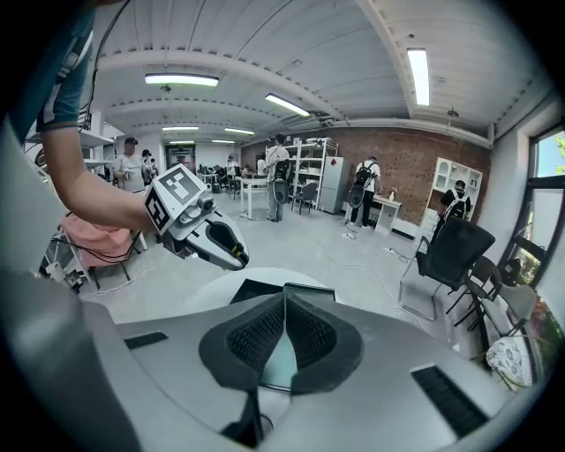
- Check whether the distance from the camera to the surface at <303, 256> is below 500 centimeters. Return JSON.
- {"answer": true}
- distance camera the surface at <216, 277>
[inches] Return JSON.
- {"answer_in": 58.1}
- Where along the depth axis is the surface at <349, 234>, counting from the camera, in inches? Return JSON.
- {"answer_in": 109.8}
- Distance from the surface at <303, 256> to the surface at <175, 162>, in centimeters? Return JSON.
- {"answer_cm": 812.4}
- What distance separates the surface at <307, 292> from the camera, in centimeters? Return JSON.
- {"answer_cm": 36.7}
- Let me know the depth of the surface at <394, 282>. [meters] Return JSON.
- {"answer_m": 1.451}
